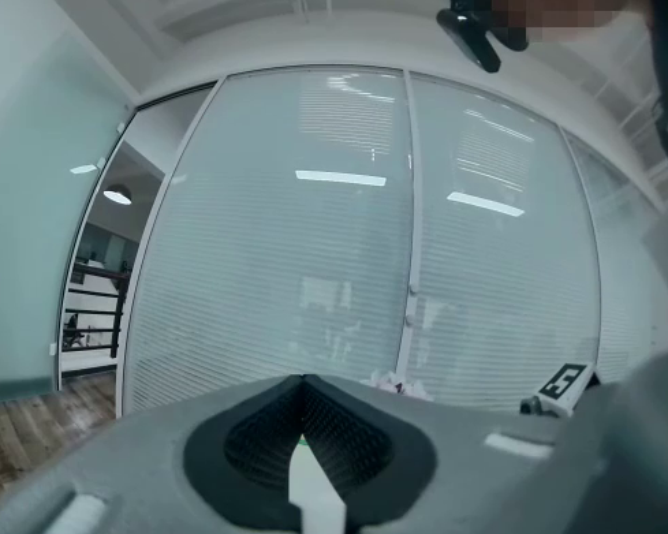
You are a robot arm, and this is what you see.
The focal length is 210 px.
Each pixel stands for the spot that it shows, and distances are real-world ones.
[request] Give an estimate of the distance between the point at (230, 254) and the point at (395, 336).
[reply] about 63.2 centimeters
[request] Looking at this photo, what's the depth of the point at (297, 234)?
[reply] about 69.9 centimeters
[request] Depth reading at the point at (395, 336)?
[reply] about 61.9 centimeters
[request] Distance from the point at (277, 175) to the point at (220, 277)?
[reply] about 45.3 centimeters
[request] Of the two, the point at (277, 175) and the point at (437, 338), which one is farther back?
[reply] the point at (277, 175)
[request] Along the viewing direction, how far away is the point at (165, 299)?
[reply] about 65.0 centimeters
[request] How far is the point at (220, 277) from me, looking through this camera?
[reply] about 66.8 centimeters
